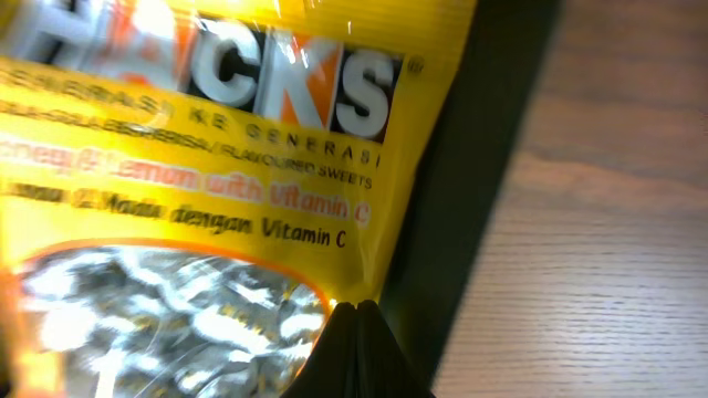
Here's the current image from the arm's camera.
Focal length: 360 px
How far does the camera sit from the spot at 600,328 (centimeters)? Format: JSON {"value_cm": 18.9}
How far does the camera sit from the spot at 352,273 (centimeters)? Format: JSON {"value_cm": 9.6}
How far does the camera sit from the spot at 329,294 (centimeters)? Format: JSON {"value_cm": 9.5}
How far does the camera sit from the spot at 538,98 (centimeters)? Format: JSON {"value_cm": 14.1}
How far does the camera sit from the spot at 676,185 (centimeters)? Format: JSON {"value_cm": 16.4}
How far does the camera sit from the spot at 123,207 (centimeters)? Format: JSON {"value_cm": 7.9}
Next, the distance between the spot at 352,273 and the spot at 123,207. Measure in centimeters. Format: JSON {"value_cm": 5.6}
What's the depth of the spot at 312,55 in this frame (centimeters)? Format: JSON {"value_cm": 8.7}
